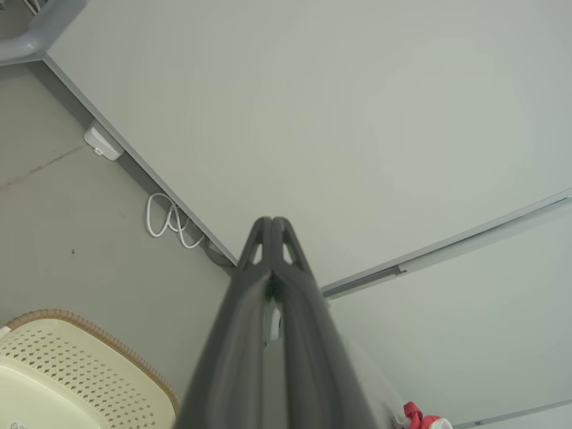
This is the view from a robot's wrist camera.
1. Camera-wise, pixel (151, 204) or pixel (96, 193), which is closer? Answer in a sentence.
Of pixel (151, 204) and pixel (96, 193), the shallower in depth is pixel (96, 193).
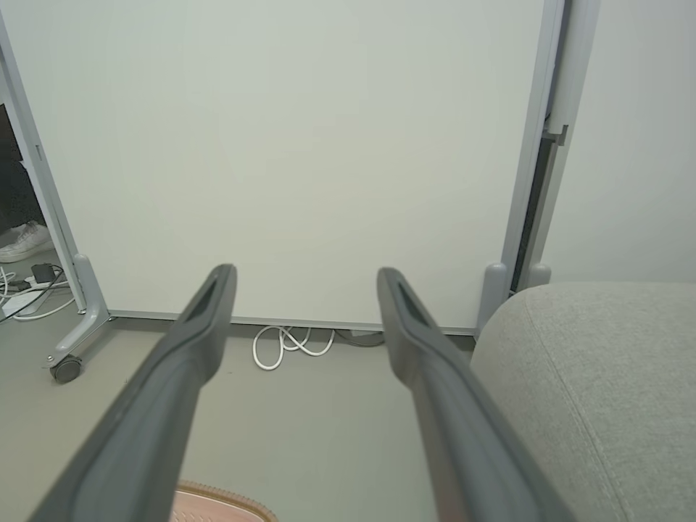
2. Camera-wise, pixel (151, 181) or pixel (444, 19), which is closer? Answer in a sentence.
Of pixel (151, 181) and pixel (444, 19), the shallower in depth is pixel (444, 19).
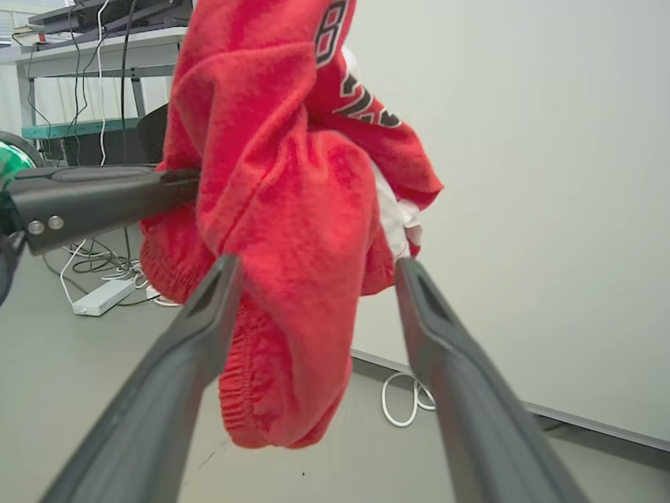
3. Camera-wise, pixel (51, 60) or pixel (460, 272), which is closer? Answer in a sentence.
Of pixel (51, 60) and pixel (460, 272), the shallower in depth is pixel (460, 272).
